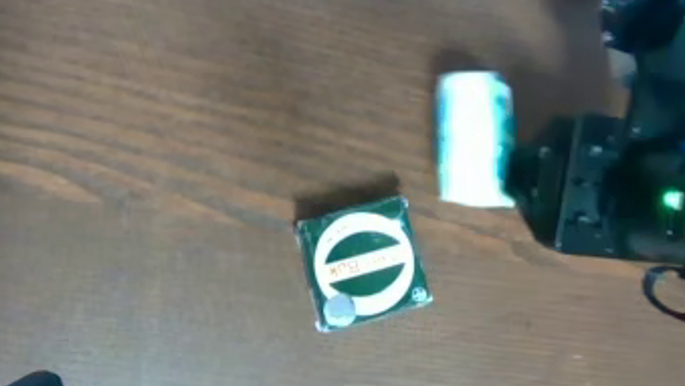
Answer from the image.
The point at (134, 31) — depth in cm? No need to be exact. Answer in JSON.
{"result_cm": 39}
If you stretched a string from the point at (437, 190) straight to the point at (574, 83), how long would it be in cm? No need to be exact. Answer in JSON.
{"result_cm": 12}
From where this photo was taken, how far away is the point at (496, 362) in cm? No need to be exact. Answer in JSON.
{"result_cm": 39}
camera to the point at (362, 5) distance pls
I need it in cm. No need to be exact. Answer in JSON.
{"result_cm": 42}
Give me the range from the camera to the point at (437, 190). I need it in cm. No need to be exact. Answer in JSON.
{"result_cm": 40}
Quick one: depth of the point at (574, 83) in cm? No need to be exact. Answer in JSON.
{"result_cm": 43}
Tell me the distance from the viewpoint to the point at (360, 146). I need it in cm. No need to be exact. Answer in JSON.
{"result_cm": 40}
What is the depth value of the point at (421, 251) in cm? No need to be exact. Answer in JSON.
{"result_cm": 40}
